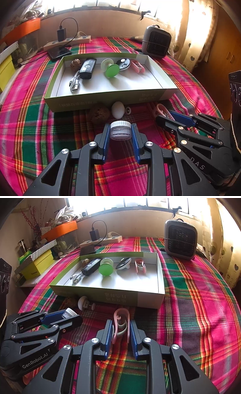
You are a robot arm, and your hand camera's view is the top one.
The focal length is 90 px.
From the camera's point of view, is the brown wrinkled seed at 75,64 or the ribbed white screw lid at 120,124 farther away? The brown wrinkled seed.
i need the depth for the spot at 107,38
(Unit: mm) 450 mm.
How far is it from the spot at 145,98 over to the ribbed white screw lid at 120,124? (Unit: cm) 7.6 cm.
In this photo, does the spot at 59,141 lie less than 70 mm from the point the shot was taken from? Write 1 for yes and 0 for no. 0
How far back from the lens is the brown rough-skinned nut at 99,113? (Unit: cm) 12.1 cm.
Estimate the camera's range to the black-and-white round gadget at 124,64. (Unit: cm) 21.5 cm.
